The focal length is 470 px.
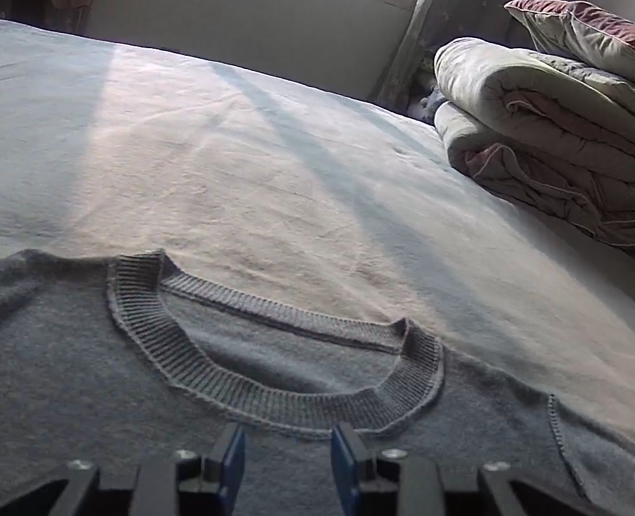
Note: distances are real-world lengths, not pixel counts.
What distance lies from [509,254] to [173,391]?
0.437 metres

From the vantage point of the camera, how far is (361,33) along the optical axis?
6.811 ft

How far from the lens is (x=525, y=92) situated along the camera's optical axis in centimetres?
75.6

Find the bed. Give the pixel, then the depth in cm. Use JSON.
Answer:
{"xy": [228, 142], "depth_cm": 53.6}

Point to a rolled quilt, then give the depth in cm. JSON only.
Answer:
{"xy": [558, 154], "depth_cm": 79.6}

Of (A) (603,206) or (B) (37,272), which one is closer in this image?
(B) (37,272)

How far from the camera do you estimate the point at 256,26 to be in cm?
204.6

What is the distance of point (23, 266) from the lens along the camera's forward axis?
213mm

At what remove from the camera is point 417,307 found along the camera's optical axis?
13.21 inches

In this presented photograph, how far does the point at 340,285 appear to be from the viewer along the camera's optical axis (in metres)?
0.319

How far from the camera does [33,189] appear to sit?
1.003 ft

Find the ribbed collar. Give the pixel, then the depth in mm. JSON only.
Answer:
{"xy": [280, 382], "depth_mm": 215}

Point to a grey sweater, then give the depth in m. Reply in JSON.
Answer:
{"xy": [38, 382], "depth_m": 0.167}

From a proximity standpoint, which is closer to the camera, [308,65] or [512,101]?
[512,101]

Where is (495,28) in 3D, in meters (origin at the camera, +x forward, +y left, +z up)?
(1.992, -0.865, 1.127)

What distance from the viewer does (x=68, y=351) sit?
0.187 metres

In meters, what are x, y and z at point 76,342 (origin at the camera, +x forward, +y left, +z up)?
(0.192, 0.109, -0.036)

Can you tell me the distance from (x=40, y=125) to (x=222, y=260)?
30.0cm

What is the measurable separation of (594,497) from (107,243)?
0.329 metres

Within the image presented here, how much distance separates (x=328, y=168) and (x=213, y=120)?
0.573ft
